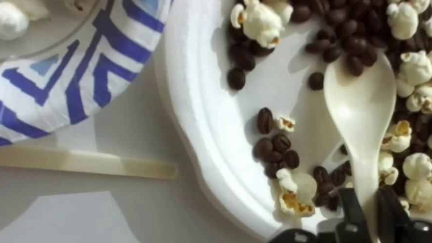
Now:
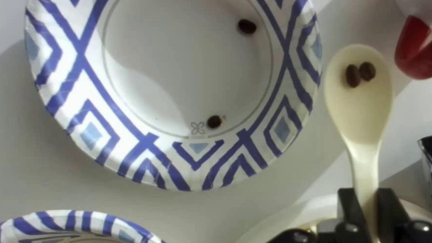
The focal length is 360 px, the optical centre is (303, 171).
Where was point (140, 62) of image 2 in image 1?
out of view
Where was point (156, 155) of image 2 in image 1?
out of view
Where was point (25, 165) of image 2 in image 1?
out of view
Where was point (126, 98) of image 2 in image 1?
out of view
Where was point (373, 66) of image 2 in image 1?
moved
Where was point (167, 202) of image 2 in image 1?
out of view
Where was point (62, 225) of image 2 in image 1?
out of view
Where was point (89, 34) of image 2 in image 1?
out of view
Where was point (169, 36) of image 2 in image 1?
out of view
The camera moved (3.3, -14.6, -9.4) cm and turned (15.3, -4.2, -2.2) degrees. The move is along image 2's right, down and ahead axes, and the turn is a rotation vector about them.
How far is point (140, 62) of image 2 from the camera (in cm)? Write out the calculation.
Match in image 1: out of view, so can't triangulate
Depth ≈ 21.4 cm
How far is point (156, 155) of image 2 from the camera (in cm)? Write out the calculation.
Match in image 1: out of view, so can't triangulate
Depth ≈ 20.6 cm
